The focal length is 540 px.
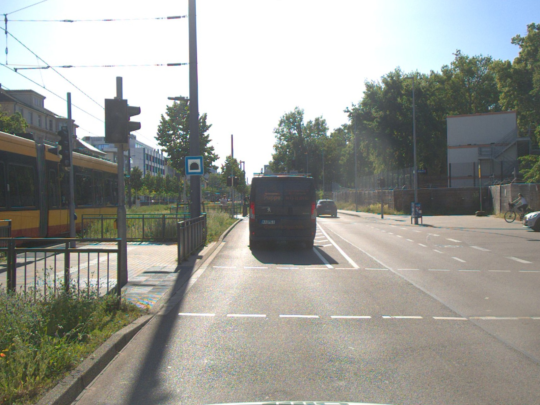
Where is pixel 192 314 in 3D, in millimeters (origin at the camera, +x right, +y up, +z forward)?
(-1041, -1429, 7333)

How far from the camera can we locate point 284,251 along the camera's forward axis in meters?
16.3

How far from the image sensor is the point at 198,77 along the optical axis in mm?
18086

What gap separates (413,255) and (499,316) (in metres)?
7.85

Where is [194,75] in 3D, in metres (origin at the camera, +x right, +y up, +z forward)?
(-2.50, 4.05, 18.15)

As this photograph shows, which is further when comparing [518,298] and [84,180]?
[84,180]

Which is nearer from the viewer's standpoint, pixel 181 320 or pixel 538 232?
pixel 181 320

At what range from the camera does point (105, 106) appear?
9374 mm

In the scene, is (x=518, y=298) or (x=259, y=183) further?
(x=259, y=183)

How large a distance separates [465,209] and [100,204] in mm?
30799

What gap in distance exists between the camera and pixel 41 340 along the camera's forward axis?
4.89m

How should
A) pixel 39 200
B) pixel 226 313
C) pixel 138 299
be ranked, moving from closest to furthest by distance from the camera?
pixel 226 313 < pixel 138 299 < pixel 39 200

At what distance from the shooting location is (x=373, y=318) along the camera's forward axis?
7.21 meters

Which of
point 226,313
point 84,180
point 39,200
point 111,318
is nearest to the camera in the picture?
point 111,318

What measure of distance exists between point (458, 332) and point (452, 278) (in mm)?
4688

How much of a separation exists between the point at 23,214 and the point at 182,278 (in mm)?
7958

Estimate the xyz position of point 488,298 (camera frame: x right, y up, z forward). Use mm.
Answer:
(3512, -1480, 8734)

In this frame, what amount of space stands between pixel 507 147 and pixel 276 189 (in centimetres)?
3956

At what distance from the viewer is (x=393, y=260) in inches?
542

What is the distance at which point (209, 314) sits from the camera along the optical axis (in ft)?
24.4

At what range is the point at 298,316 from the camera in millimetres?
7372

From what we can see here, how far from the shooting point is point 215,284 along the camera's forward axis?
997cm

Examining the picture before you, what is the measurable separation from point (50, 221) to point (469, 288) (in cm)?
1383
